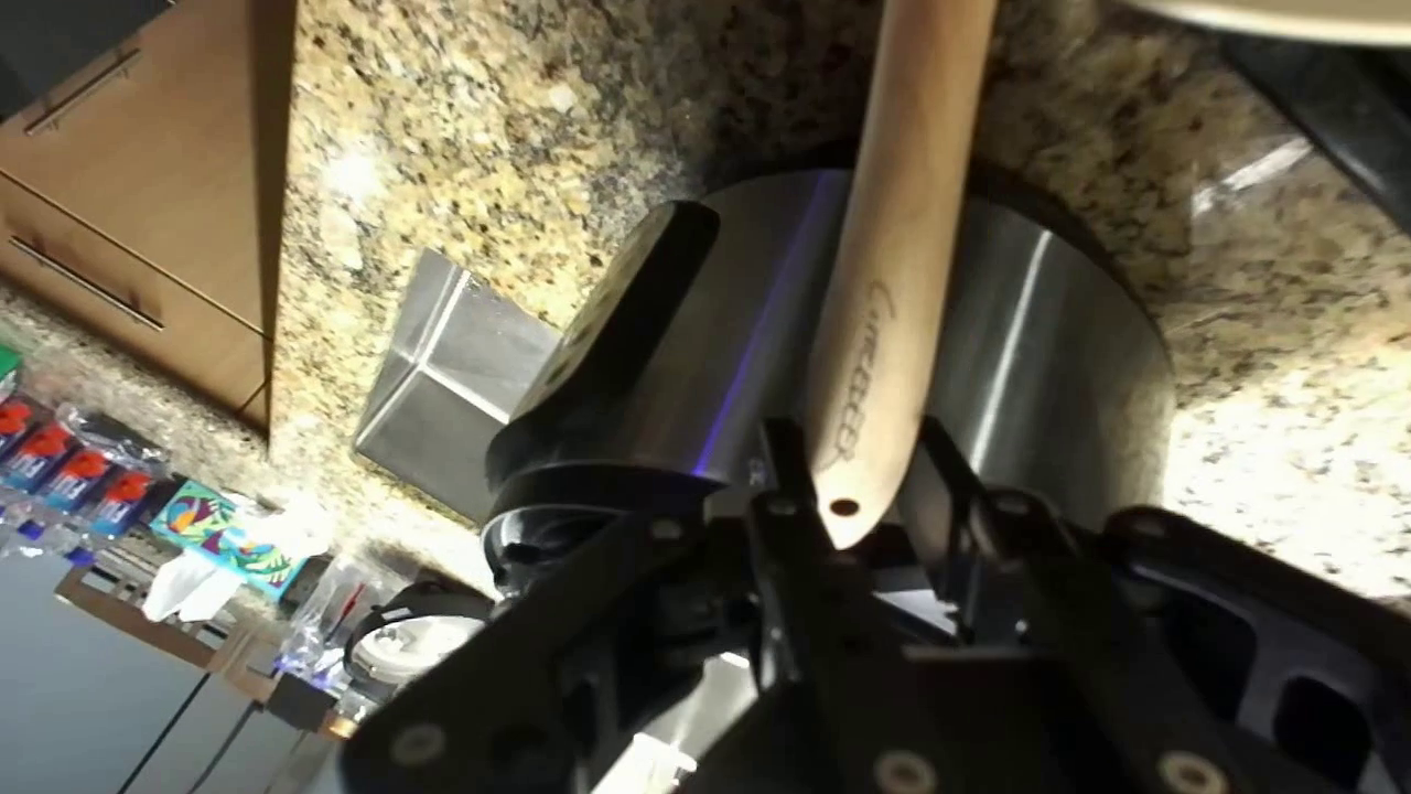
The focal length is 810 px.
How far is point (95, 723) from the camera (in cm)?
401.4
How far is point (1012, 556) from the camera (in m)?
0.110
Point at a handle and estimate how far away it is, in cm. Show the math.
Location: (879, 329)
Opposite edges: (837, 258), (947, 280)
Size in pixels = √((947 - 837)² + (280 - 258)²) = 112 px
True size ≈ 2.1 cm
Distance from the camera = focal length · true size / size in pixels = 810 · 2.1 / 112 = 15.2 cm
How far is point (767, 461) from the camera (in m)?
0.152
